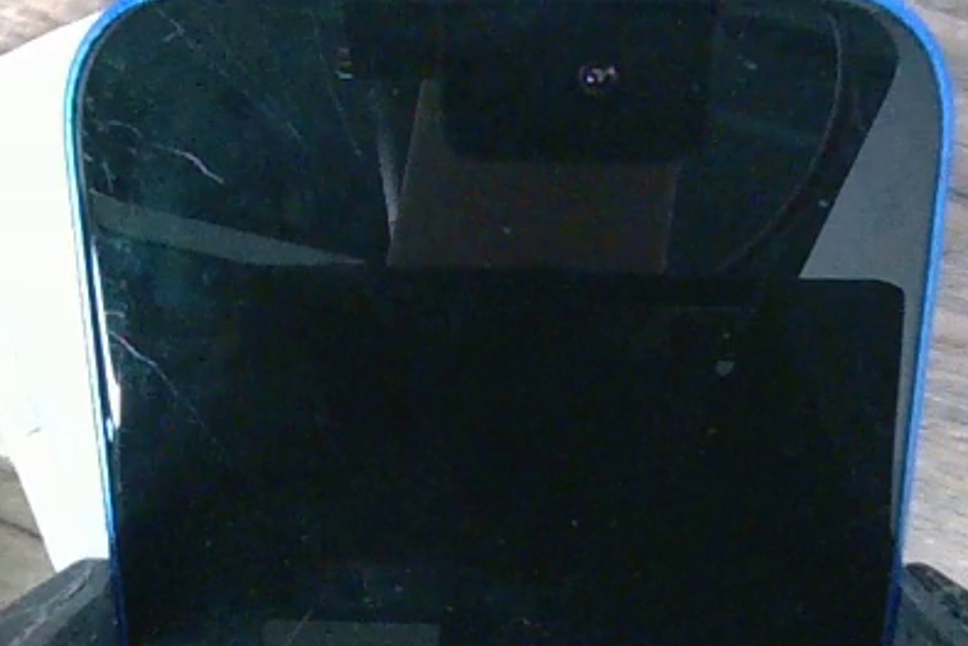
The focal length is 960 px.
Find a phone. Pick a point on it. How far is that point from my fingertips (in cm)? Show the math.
Where the fingertips would meet: pixel (502, 621), depth ≈ 9.5 cm
Phone: pixel (509, 288), depth ≈ 8.1 cm
Forward = object depth - fingertip depth = 8.1 - 9.5 = -1.4 cm
Right of the fingertips ≈ 0.0 cm
Down from the fingertips ≈ -3.3 cm
Total distance = √(forward² + right² + down²) = √((-1.4)² + 0.0² + (-3.3)²) = 3.6 cm
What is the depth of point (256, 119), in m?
0.077
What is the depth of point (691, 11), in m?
0.076
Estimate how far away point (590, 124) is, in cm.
7.8
